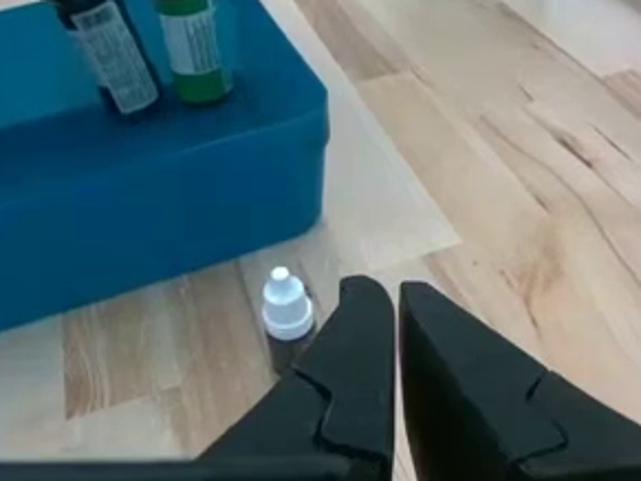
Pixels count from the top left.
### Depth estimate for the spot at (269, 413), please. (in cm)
6.7 cm.

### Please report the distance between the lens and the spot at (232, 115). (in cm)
41.0 cm.

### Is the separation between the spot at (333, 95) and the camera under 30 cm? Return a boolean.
False

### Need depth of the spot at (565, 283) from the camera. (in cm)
29.8 cm.

